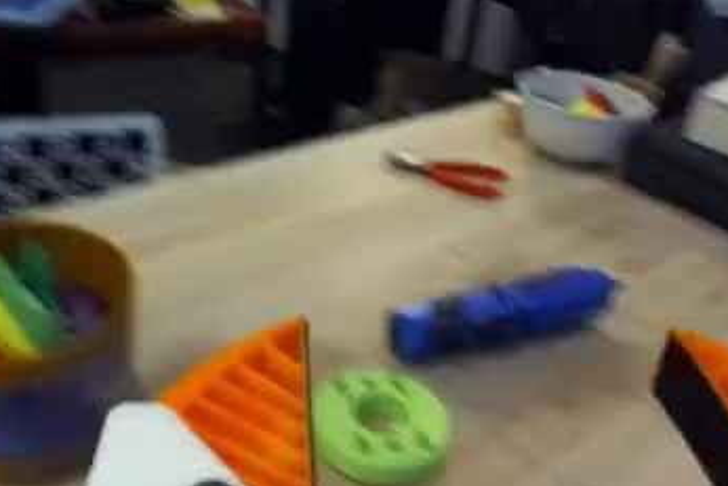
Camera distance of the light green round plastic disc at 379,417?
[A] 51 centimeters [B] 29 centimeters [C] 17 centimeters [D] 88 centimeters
[A] 51 centimeters
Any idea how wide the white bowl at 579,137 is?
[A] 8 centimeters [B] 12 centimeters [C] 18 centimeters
[B] 12 centimeters
